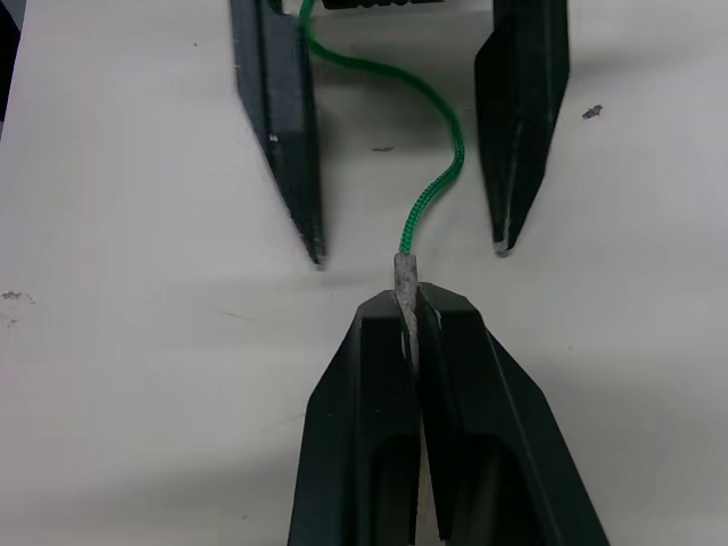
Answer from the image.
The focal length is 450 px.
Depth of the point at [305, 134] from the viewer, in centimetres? 9.3 cm.
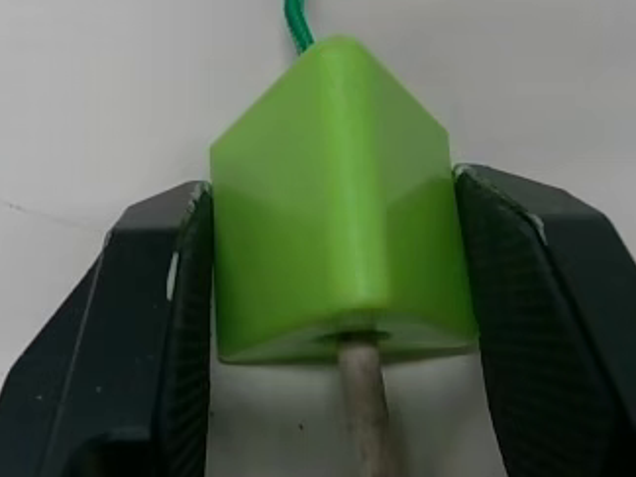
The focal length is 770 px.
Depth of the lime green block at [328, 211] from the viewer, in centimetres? 7.9 cm.
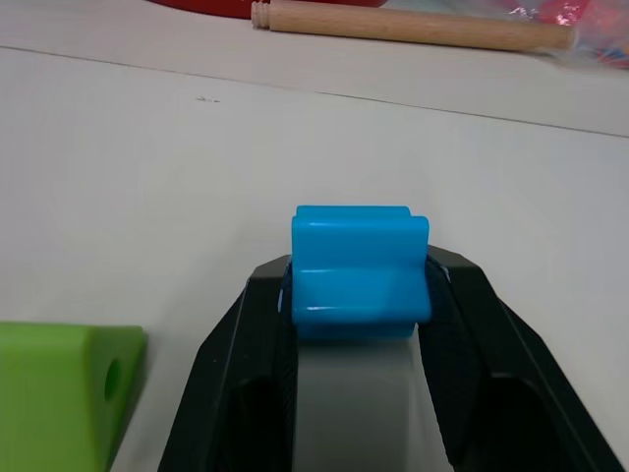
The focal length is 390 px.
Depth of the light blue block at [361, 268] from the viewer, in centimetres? 8.5 cm.
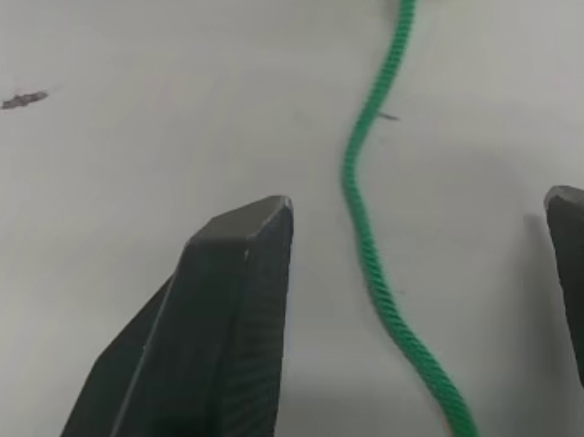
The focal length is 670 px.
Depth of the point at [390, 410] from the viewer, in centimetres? 8.9 cm.
